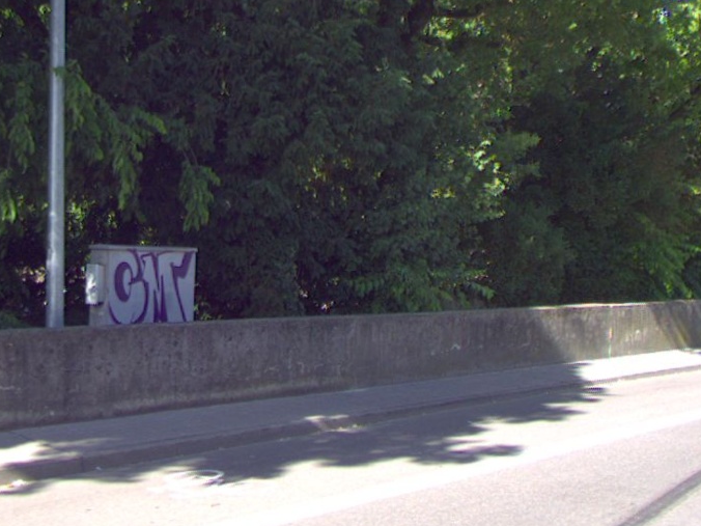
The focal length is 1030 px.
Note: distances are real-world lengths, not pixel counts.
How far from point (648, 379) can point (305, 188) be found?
535 centimetres

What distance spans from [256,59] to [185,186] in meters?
1.61

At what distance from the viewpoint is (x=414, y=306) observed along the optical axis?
13.4 meters

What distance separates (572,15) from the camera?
17.9m

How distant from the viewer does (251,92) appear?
37.5ft

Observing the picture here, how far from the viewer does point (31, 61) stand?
372 inches

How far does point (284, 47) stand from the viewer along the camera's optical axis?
12.1 meters

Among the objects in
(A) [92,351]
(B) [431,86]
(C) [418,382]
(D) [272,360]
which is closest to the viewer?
(A) [92,351]

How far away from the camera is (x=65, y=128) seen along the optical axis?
31.6 feet

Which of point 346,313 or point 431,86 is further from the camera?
point 431,86

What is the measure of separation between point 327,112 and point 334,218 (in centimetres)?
142

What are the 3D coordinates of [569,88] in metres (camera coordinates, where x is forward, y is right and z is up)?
(19.93, 3.78, 3.00)

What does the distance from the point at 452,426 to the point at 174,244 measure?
3.35m

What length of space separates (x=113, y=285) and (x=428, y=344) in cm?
435

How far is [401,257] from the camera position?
13.3 meters

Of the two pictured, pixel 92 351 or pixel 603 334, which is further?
pixel 603 334

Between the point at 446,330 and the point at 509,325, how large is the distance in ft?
5.10

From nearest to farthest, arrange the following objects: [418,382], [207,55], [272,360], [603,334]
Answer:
1. [272,360]
2. [207,55]
3. [418,382]
4. [603,334]

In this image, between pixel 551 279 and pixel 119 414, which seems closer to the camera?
pixel 119 414

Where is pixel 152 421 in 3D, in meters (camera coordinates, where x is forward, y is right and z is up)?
(8.70, -1.67, -1.31)

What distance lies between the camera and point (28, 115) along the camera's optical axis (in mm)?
10291

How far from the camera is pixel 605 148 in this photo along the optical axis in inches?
777

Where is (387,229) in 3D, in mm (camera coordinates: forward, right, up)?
(13825, 436, 417)
